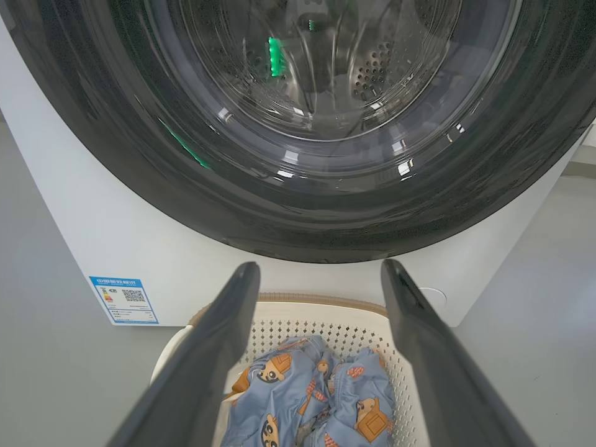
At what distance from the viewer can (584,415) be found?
417 mm

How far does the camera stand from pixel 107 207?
0.343 m

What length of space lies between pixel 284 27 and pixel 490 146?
8.56 inches

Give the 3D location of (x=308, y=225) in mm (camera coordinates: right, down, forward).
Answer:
(12, 3, 319)

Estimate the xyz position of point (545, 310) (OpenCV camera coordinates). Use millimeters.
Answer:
(514, 182, 579)

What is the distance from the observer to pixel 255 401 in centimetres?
36.5

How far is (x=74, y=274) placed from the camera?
0.591 metres

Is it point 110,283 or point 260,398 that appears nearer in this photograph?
point 260,398

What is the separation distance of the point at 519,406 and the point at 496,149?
1.367 ft

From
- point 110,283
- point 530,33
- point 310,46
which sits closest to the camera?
point 530,33

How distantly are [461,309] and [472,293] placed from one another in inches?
1.64

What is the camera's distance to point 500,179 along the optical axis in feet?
0.896

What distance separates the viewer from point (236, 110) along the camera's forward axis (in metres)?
0.301

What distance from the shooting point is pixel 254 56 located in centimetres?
28.5

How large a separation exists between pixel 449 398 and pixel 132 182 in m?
0.305

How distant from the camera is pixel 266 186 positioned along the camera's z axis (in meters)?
0.308

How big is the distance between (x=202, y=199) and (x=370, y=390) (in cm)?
28.8

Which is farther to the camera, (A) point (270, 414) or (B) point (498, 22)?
(A) point (270, 414)

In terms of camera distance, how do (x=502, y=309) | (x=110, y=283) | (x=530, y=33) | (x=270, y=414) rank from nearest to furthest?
(x=530, y=33) < (x=270, y=414) < (x=110, y=283) < (x=502, y=309)

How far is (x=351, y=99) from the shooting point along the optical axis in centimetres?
30.7

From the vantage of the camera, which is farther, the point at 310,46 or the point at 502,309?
the point at 502,309

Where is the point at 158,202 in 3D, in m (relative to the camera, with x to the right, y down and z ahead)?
(-0.133, -0.020, 0.307)
